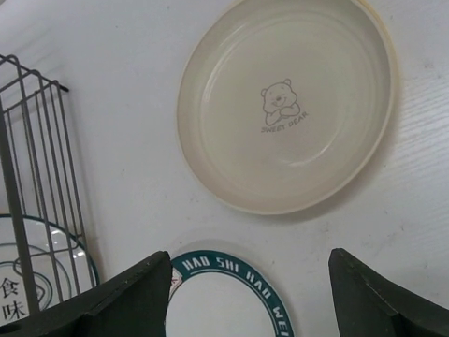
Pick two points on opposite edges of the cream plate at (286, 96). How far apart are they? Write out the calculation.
True size ≈ 19.8 cm
Edges: (204, 185), (369, 8)
Apparent size = √((369 − 204)² + (185 − 8)²) = 242 px
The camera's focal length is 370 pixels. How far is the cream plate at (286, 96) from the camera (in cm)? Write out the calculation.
Depth = focal length × true size ÷ apparent size = 370 × 19.8 ÷ 242 = 30.3 cm
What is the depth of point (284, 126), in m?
0.33
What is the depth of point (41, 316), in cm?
8.4
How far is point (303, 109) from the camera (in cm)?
31.9
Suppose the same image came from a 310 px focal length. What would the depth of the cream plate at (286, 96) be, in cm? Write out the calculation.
Depth = focal length × true size ÷ apparent size = 310 × 19.8 ÷ 242 = 25.4 cm
